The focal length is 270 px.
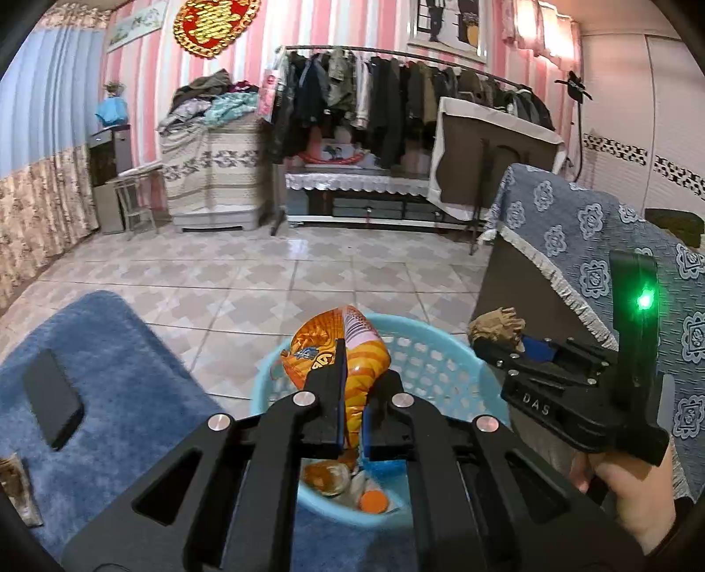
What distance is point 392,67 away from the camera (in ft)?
4.476

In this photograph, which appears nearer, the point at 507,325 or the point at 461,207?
the point at 507,325

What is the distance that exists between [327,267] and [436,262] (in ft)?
2.178

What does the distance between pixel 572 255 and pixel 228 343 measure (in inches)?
42.90

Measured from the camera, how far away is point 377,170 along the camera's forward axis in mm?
1969

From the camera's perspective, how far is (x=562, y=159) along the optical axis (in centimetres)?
146.5

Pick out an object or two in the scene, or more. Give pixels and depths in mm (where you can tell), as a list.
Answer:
- blue fluffy rug [123, 365]
- orange striped snack bag [330, 342]
- clothes rack [397, 101]: 1423 mm
- tiled floor [273, 272]: 1388 mm
- light blue plastic basket [423, 328]: 324 mm

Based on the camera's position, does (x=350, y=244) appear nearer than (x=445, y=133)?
No

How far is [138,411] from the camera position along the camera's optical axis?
17.9cm

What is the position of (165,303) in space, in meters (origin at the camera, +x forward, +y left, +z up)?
(1.079, 0.897, -0.115)

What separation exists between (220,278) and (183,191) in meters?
0.891

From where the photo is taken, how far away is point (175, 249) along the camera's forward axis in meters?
1.582

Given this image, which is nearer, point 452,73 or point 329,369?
point 329,369

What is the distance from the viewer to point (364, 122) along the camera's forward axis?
4.851 ft

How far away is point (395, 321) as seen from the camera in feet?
1.096

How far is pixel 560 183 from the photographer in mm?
474

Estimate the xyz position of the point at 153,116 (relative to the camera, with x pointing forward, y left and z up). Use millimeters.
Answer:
(1645, 1821, 1500)

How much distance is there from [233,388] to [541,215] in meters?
1.010
